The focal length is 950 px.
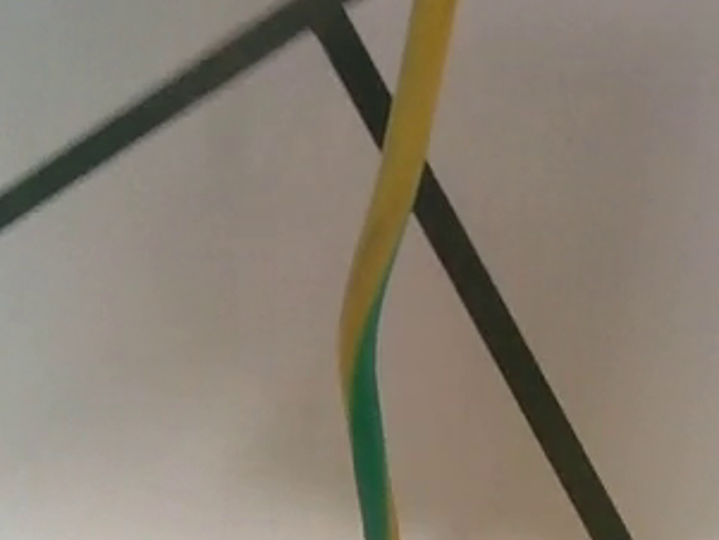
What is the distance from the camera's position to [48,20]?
0.104 m

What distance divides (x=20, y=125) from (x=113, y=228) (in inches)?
0.63

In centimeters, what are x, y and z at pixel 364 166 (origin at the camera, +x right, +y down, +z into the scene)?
(0.0, -1.1, 9.8)

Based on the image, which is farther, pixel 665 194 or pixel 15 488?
pixel 15 488

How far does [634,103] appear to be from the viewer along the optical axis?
0.090m

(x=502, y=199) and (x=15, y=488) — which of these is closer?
(x=502, y=199)

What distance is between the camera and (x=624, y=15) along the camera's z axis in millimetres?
89

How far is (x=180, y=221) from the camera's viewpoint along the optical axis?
10.6cm

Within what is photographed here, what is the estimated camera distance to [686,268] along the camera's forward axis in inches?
3.63

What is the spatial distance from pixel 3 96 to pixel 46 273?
2.1cm

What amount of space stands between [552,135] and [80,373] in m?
0.063

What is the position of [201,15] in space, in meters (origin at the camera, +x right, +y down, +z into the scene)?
(-0.017, -0.027, 0.100)

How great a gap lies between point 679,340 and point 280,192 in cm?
4.4

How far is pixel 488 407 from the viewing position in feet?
0.331

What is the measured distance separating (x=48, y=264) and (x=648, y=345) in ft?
0.225

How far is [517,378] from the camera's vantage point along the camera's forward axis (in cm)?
9.9

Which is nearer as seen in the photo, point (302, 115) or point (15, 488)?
point (302, 115)

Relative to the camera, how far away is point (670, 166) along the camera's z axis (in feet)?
0.297

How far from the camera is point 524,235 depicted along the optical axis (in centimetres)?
9.6

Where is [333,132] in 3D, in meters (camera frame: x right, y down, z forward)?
(-0.003, -0.014, 0.099)

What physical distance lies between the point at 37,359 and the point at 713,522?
0.080 meters
